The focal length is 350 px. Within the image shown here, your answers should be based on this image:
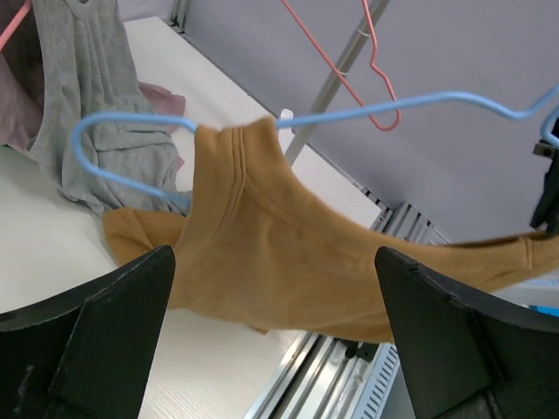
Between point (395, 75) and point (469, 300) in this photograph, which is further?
point (395, 75)

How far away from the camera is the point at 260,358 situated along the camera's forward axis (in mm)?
484

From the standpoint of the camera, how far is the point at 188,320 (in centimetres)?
47.2

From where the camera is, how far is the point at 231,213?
0.183 metres

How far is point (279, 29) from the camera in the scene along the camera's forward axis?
29.78 inches

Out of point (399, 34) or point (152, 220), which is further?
point (399, 34)

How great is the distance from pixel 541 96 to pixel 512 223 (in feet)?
0.862

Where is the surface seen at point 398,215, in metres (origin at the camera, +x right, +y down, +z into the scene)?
(0.272, 0.014, 0.787)

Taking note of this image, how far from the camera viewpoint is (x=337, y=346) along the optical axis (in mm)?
542

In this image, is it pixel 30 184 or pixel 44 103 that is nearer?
pixel 44 103

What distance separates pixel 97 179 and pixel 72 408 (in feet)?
1.505

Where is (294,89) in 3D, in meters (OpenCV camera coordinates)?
(0.036, -0.281, 0.814)

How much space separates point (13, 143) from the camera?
39.7 centimetres

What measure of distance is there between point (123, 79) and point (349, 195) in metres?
0.487

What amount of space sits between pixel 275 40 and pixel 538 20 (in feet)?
1.592

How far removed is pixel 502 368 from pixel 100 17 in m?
0.533

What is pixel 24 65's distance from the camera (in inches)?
14.06

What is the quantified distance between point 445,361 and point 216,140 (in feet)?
0.407

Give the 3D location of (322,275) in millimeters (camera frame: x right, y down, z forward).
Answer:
(29, 44, 231)

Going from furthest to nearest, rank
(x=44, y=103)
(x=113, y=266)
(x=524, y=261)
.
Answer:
(x=113, y=266)
(x=44, y=103)
(x=524, y=261)

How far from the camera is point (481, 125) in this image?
0.643 meters

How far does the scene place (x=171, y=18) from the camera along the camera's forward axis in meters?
0.872

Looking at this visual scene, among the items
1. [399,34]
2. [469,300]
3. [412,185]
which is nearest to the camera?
[469,300]
